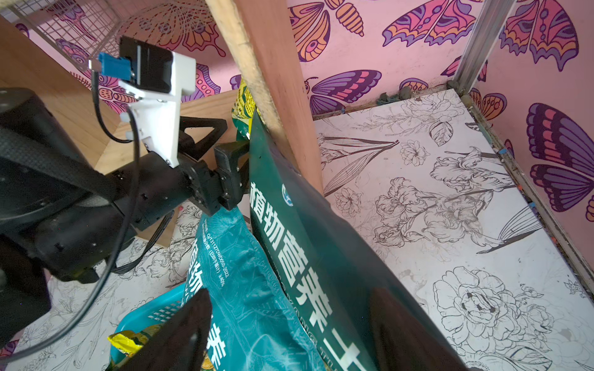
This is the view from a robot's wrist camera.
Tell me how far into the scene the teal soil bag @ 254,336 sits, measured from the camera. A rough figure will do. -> 17cm.
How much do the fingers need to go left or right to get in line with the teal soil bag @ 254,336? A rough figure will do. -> Left: 3cm.
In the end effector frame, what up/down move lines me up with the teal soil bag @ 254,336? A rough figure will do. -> Down: 9cm.
